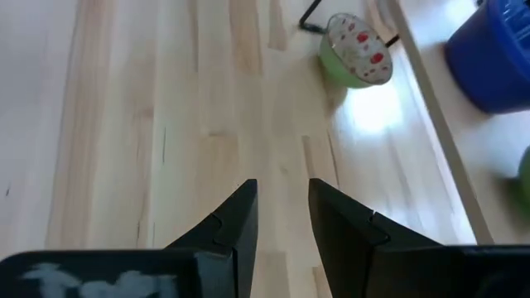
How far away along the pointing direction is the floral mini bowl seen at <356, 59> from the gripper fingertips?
0.350 m.
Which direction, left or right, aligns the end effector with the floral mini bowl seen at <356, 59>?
My answer: right.
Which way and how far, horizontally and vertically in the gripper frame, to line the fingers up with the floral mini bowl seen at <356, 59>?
Move 0.136 m to the right and 0.038 m up.
